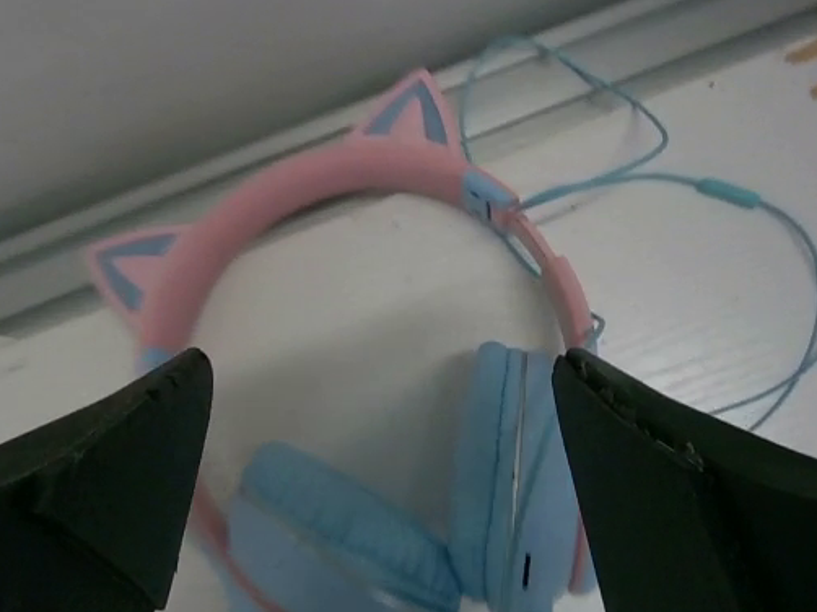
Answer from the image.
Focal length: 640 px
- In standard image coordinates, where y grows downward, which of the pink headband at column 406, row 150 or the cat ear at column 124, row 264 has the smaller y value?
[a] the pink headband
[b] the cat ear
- a
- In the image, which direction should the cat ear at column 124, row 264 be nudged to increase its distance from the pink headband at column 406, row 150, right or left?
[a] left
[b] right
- a
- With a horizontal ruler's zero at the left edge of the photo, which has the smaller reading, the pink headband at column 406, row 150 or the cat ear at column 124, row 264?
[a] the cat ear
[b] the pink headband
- a
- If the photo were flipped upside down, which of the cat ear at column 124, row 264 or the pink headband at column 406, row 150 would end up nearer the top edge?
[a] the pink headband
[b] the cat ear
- b
